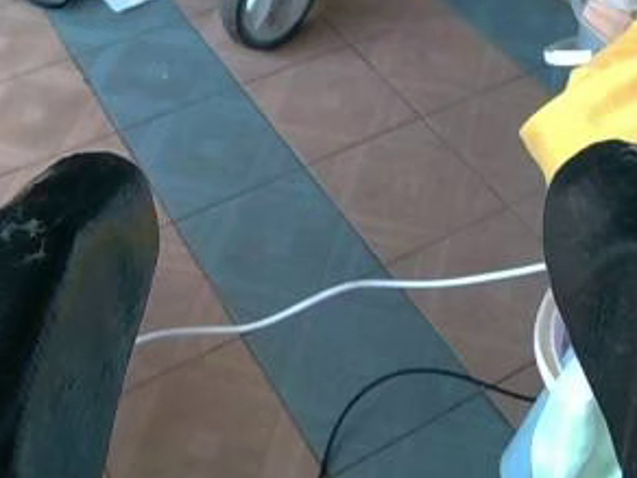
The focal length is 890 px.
Question: Of the surface at (352,335) and the surface at (574,474), which is a longer way from the camera?
[A] the surface at (574,474)
[B] the surface at (352,335)
Answer: B

Question: Which is farther from the spot the photo was taken from, the surface at (247,36) or the surface at (332,278)?
[A] the surface at (247,36)
[B] the surface at (332,278)
Answer: A

Question: So how far is the surface at (313,350) from the surface at (574,474)?
[A] 72.2cm
[B] 118.1cm
[C] 27.0cm
[D] 44.1cm
Answer: A

Question: the depth at the surface at (518,62)?
[A] 37.6cm
[B] 67.9cm
[C] 122.8cm
Answer: C

Question: What's the camera depth reading for the surface at (570,197)?
[A] 41.3cm
[B] 19.9cm
[C] 85.8cm
[D] 9.6cm
Answer: D

Question: Work out how far the surface at (352,335) is from the surface at (518,62).
[A] 49.3cm
[B] 22.6cm
[C] 10.4cm
Answer: A

Question: The surface at (313,350) — depth?
[A] 369.0cm
[B] 97.4cm
[C] 189.6cm
Answer: B

